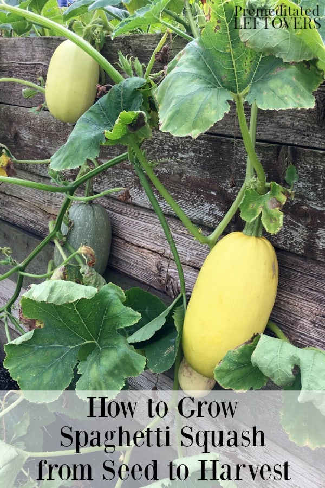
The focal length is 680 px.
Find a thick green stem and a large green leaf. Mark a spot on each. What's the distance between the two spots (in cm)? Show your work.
Thick green stem: pixel (162, 220), depth ≈ 117.7 cm
Large green leaf: pixel (74, 339), depth ≈ 112.0 cm
Offset across the image ≈ 24.5 cm
Depth offset = 117.7 - 112.0 = 5.7 cm
Distance = sqrt(offset across the image^2 + depth offset^2) = sqrt(24.5^2 + 5.7^2) = 25.2 cm
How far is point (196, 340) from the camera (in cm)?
106.1
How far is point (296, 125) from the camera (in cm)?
107.1
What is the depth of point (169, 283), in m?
1.31
